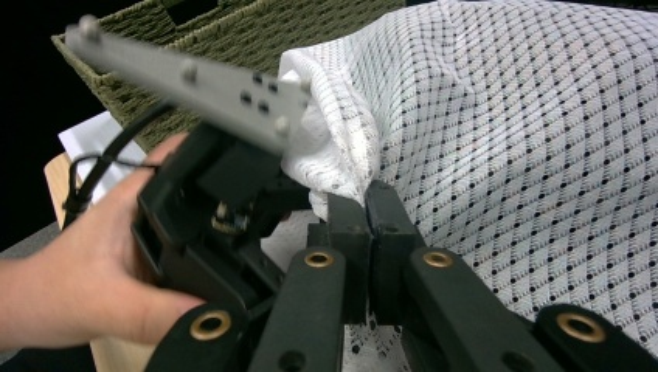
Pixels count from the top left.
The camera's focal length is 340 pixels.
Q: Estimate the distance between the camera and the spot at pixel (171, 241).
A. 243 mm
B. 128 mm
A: B. 128 mm
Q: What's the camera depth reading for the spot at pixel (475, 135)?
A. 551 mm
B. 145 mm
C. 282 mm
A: B. 145 mm
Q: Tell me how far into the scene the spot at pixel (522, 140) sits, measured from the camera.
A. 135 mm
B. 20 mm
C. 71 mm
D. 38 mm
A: A. 135 mm
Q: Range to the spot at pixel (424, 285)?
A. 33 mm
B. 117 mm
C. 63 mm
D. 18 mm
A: C. 63 mm
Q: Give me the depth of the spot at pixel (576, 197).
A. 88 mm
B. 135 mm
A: B. 135 mm
